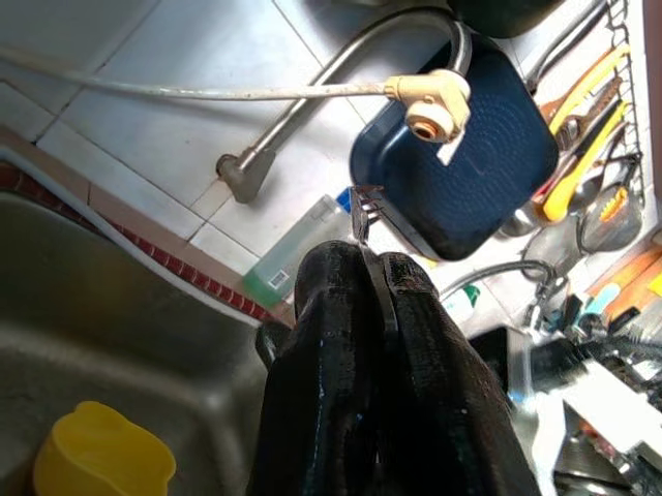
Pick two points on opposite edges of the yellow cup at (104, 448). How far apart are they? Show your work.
Real size ≈ 10.6 cm
Edge pixels: (40, 448), (170, 448)
Size in pixels = 170 - 40 = 130 px
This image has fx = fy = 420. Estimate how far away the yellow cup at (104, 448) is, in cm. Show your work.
Depth = focal length × real size / size in pixels = 420 × 10.6 / 130 = 34.2 cm
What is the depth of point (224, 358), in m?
0.536
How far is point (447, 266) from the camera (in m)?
0.759
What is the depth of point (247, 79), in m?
0.464
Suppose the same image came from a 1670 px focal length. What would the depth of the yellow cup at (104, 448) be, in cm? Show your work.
Depth = focal length × real size / size in pixels = 1670 × 10.6 / 130 = 136.2 cm
